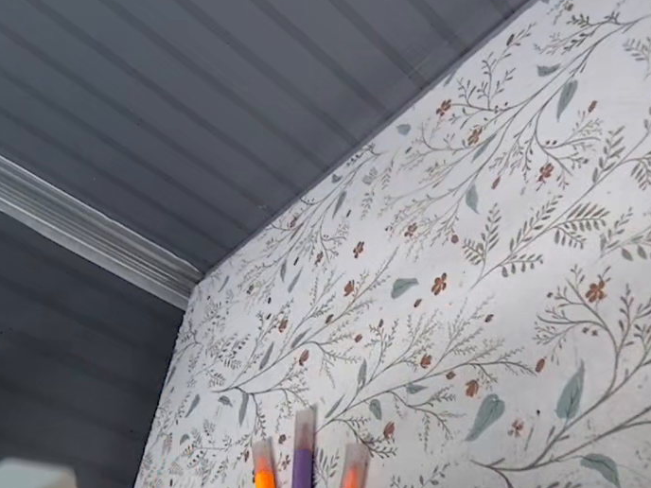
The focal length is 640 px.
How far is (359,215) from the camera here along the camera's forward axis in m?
0.638

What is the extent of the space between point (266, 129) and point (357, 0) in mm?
194

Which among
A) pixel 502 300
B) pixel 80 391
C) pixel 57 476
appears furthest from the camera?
pixel 80 391

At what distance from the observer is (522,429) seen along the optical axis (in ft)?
1.130

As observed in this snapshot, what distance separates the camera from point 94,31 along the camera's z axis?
72.8 cm

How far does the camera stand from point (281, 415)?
0.574 metres

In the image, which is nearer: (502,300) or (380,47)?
(502,300)

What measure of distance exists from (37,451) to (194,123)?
411 millimetres

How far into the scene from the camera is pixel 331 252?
65.4cm

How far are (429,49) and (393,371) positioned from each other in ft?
1.117

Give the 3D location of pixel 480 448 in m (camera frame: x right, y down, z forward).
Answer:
(0.093, 0.116, 0.364)

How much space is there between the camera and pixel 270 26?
0.686 m

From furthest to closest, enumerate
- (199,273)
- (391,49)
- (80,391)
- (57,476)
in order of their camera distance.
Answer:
(199,273), (80,391), (391,49), (57,476)

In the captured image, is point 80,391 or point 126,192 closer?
point 80,391

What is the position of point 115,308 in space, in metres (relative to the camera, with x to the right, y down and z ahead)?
(-0.288, 0.091, 0.927)

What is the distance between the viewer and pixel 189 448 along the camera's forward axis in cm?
70.3

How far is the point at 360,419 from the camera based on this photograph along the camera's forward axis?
0.476 metres

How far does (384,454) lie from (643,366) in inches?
7.68

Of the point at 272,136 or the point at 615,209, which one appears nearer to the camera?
the point at 615,209

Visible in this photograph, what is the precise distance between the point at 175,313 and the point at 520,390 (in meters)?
0.704

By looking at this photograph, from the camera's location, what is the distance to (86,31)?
28.75 inches

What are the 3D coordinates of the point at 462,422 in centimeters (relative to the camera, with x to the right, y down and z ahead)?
(8.7, 10.6, 38.6)

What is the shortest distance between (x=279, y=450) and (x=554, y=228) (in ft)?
0.976
